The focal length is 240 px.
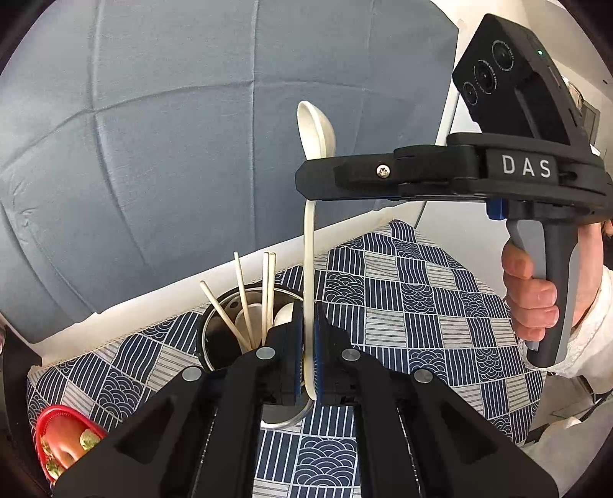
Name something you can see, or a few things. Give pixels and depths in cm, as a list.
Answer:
- worktop [422, 307]: 39.8 cm

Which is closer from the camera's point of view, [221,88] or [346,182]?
[346,182]

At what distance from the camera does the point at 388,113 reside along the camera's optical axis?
413 mm

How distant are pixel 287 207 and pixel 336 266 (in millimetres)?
146

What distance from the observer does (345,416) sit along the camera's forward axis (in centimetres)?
24.8

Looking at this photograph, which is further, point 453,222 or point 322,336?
point 453,222

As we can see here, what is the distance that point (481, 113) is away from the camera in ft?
0.340

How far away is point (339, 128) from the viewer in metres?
0.373

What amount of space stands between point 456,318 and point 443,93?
0.592 meters

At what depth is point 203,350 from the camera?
15.2 cm

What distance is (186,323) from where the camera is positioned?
1.066ft

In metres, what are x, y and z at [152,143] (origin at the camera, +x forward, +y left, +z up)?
(0.219, 0.184, 0.127)

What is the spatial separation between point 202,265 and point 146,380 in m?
0.223

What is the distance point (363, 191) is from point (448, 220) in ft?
2.706

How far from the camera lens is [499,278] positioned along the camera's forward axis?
61.8 cm

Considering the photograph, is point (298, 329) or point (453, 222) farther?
point (453, 222)

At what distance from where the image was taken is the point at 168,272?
35.0 cm

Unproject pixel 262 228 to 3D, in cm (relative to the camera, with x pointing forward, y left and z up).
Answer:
(42.1, 7.7, 3.7)
